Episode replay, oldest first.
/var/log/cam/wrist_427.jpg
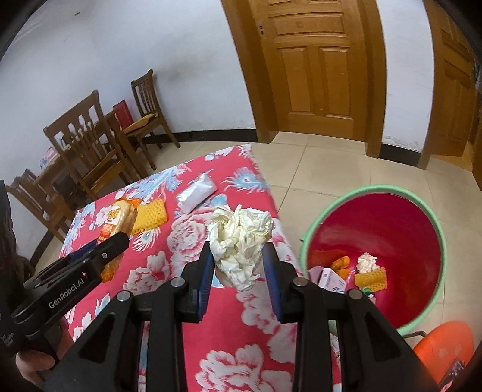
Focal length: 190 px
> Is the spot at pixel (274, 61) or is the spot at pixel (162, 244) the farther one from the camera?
the spot at pixel (274, 61)
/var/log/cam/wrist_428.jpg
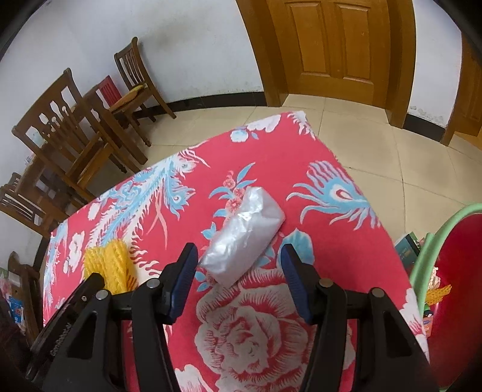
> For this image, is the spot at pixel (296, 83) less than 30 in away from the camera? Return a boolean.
false
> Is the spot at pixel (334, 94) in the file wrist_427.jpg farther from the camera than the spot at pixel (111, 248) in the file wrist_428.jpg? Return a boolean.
true
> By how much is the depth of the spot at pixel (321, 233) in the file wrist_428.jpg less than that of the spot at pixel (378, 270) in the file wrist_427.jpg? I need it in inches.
6.6 in
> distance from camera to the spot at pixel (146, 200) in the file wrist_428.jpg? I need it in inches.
about 8.2 in
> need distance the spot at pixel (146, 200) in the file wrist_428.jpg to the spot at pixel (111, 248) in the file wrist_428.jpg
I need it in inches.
about 3.0 in
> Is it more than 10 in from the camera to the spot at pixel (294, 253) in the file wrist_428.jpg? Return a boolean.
false
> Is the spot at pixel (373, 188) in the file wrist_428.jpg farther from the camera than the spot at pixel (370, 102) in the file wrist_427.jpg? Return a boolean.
false
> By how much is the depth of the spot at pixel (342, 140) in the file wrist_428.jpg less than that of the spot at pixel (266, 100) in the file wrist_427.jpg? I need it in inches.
16.7 in
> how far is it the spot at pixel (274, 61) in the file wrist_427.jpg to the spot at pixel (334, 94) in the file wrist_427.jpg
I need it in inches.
about 20.5 in
